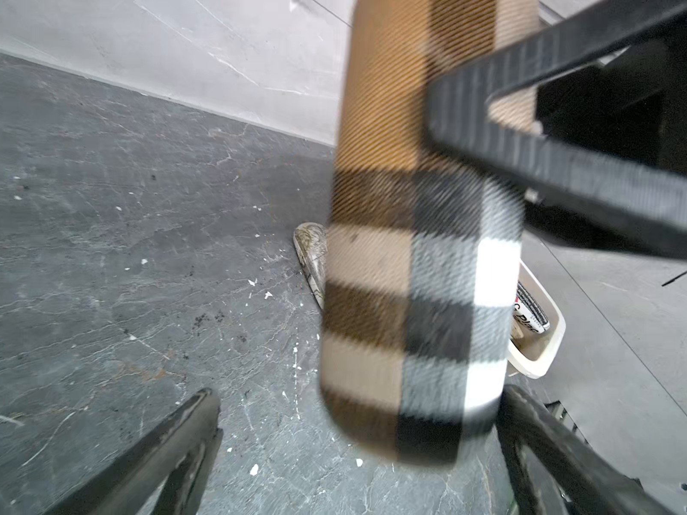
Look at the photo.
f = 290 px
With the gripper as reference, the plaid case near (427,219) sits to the right.
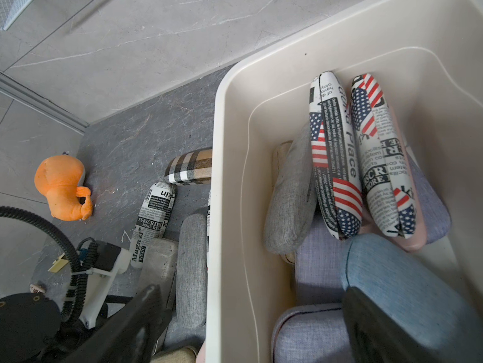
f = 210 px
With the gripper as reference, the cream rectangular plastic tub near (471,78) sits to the right.
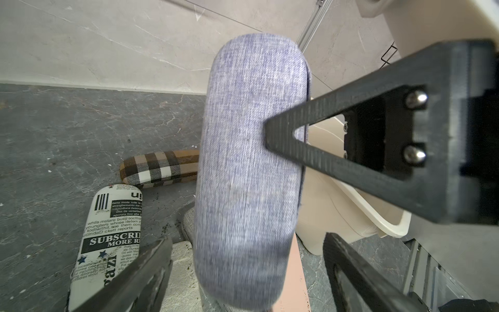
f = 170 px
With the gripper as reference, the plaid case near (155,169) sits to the left.
